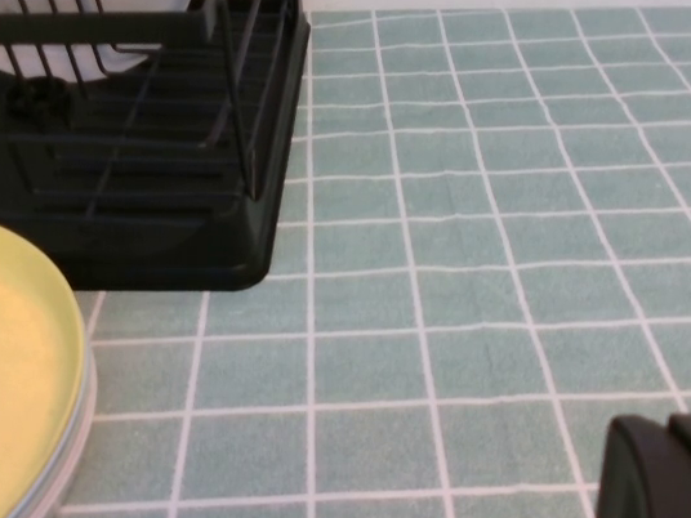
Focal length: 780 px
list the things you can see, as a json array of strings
["black rack", "yellow round plate-like item", "white item under the yellow one", "green tiled surface", "dark gripper part"]
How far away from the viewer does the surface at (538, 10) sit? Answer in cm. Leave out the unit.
58
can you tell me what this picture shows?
a black rack and a stack of round plate-like items, the top one yellow, sit on a green tiled surface with pale grid lines, with part of a dark gripper at the lower right.
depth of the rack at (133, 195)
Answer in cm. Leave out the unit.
37
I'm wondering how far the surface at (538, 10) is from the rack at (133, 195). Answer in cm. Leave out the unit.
36
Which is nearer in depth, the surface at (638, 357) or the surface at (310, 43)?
surface at (638, 357)
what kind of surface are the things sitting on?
they're on a grey-green tiled surface with pale lines between the tiles.
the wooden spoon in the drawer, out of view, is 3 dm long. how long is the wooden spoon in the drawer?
3 dm
